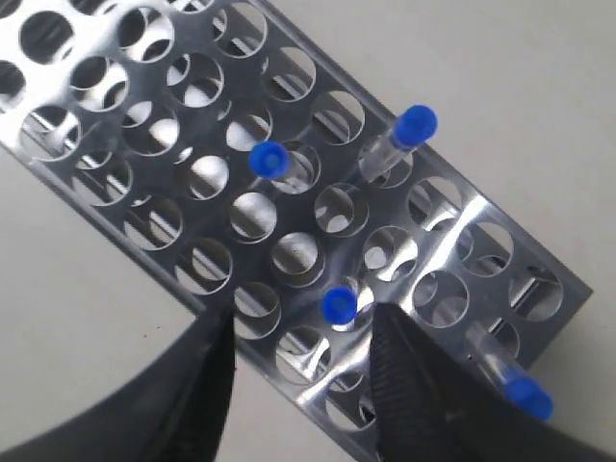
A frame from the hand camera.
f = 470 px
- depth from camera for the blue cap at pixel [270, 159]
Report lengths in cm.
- 15 cm
